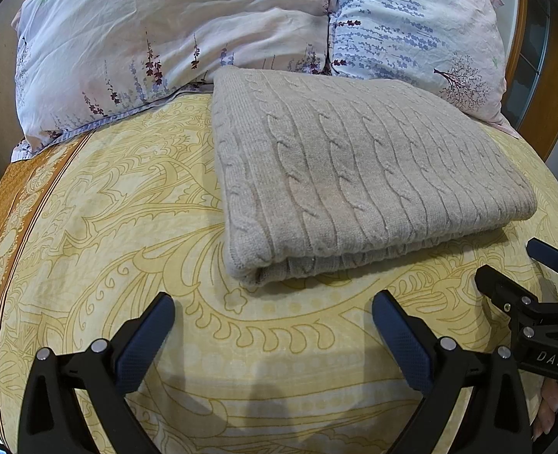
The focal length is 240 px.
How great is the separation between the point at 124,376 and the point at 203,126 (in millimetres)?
206

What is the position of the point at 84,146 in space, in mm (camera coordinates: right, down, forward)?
(-247, -104, 214)

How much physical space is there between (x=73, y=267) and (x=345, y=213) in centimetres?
16.6

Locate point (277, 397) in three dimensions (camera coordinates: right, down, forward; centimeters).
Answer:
(0.0, 7.0, 7.9)

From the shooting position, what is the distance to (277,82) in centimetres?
14.4

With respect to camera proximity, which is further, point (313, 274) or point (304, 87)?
point (304, 87)

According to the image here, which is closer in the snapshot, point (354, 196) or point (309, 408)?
point (309, 408)

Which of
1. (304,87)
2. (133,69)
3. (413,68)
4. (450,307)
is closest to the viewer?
(450,307)

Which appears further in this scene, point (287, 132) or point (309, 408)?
point (287, 132)

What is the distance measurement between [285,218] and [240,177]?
2.7 centimetres

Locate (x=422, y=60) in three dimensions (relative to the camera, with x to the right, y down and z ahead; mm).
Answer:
(202, -233, 224)

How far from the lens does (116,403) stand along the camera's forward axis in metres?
0.037

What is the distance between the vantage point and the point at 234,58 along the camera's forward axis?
225mm

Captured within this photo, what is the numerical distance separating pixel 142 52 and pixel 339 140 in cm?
26.0

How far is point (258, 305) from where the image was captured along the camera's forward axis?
0.105m

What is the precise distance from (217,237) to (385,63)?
0.981 ft

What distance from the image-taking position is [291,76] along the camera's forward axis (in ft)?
0.522

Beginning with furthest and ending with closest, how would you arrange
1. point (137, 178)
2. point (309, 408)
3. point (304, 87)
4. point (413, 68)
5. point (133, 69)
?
point (413, 68) → point (133, 69) → point (137, 178) → point (304, 87) → point (309, 408)

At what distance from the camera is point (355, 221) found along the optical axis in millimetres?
98

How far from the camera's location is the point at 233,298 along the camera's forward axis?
0.350 feet

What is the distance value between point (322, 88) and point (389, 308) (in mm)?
145

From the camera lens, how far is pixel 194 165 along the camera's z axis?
0.545ft

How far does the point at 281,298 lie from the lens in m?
0.107
